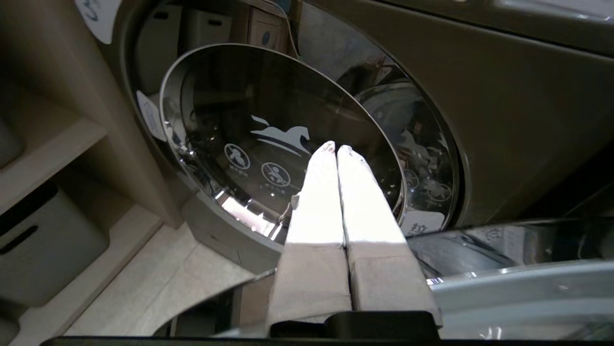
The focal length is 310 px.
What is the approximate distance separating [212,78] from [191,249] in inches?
29.67

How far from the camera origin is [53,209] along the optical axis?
741 millimetres

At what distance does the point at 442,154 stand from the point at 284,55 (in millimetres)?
203

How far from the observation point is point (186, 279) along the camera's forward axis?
96.5 cm

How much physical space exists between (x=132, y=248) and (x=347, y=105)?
3.041ft

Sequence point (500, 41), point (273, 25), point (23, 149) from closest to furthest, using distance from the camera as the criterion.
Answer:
point (500, 41) → point (273, 25) → point (23, 149)

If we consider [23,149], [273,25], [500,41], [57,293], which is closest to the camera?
[500,41]

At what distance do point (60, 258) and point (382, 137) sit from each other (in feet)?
3.06

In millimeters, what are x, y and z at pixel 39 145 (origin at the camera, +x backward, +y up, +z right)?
(-650, 68, -568)

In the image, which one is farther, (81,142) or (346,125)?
(81,142)

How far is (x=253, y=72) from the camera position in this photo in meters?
0.38

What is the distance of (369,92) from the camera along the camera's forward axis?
32.2 cm

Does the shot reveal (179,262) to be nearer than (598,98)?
No

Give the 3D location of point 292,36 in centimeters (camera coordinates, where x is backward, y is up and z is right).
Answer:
(-30.8, 14.0, -1.5)

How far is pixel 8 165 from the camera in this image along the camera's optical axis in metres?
0.62

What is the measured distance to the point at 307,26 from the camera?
293mm

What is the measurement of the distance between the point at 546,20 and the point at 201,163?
19.96 inches

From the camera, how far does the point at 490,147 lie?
0.32 meters

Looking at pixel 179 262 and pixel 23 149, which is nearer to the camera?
pixel 23 149

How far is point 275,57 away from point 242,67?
52mm

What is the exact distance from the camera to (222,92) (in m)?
0.43

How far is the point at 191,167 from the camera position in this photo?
1.884ft

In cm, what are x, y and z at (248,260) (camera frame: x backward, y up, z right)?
(-85.7, -22.9, -16.4)
